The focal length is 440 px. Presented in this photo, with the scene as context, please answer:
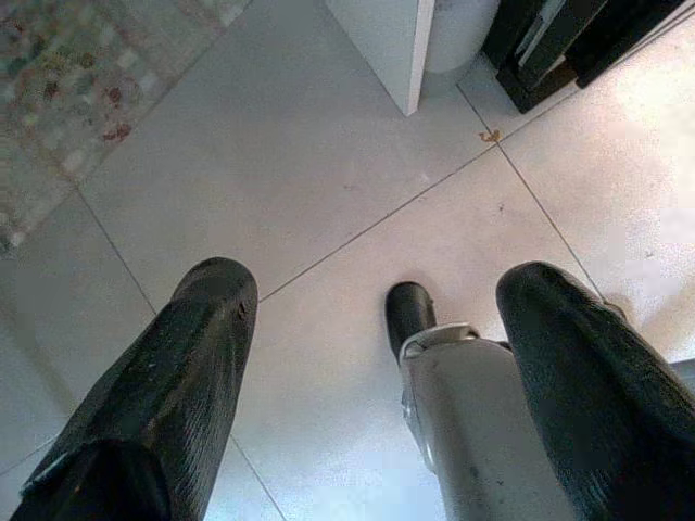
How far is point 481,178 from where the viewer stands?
23.63 inches

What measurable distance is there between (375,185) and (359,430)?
0.351 m

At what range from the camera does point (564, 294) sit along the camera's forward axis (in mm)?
82

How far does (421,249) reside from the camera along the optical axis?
61.2 cm

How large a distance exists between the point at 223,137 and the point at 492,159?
0.385m

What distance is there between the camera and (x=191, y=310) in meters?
0.074

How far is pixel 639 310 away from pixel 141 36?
80.5 centimetres

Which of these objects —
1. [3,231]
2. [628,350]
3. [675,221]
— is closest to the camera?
[628,350]

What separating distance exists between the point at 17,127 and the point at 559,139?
80.5 centimetres

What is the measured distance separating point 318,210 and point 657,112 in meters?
0.469

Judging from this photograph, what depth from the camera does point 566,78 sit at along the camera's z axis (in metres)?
0.562

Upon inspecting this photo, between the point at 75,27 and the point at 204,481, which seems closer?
the point at 204,481

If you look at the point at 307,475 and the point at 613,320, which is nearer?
the point at 613,320

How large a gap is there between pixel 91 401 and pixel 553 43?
496 mm

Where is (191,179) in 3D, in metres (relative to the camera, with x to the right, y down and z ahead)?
(-0.234, -0.121, 0.653)

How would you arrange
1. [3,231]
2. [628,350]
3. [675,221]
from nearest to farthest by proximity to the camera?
[628,350] < [675,221] < [3,231]

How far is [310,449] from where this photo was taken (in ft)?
2.112

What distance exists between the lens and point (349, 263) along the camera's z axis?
62.5 cm

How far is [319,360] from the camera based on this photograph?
2.083 feet

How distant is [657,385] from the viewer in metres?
0.061

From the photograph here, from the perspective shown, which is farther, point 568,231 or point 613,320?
point 568,231

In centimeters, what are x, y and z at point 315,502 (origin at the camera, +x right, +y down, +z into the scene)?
(-5.0, 35.6, 64.7)

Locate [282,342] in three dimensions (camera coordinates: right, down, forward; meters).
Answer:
(-0.097, 0.118, 0.641)
